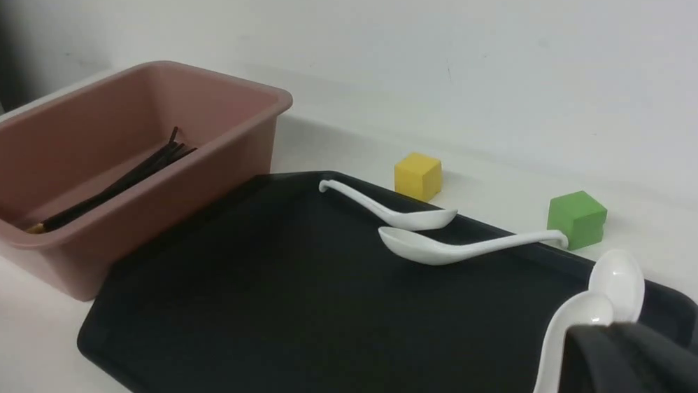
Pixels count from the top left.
closer one (the surface at (340, 61), the surface at (129, 270)): the surface at (129, 270)
depth order the surface at (338, 268) vs the surface at (136, 387) - farther: the surface at (338, 268)
front-most of the surface at (383, 173), the surface at (340, 340): the surface at (340, 340)
range to the surface at (538, 141): 66.3 cm
d(the surface at (136, 387), the surface at (538, 141)): 45.1 cm
